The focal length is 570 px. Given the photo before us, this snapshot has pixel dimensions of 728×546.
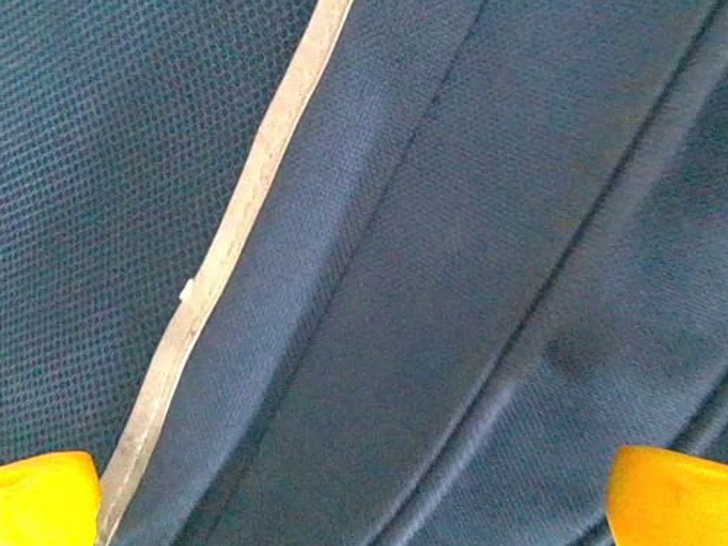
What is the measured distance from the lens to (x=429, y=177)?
10.4 cm

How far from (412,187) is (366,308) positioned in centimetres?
2.4

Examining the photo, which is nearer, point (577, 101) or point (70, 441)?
point (577, 101)

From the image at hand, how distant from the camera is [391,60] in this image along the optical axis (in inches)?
4.04

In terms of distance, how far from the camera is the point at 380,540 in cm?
10.8

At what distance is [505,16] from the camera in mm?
101

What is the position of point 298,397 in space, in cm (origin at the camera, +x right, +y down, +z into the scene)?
(-1.3, 2.4, 11.2)

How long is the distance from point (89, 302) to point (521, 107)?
0.10 m

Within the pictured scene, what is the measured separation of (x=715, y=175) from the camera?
0.10 m

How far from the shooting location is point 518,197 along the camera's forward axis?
9.9 centimetres

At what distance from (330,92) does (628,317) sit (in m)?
0.07

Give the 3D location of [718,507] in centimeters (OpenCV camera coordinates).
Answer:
(4.3, 2.8, 7.1)

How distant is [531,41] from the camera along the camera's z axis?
0.10 meters

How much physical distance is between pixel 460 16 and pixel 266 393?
0.08 meters

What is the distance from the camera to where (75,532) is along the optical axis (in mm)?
86

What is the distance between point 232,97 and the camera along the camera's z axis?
0.12 m

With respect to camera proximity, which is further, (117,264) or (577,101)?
(117,264)

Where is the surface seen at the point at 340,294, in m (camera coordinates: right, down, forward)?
(-0.005, 0.004, 0.109)

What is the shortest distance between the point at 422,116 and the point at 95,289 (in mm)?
80

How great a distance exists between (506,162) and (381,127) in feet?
0.08
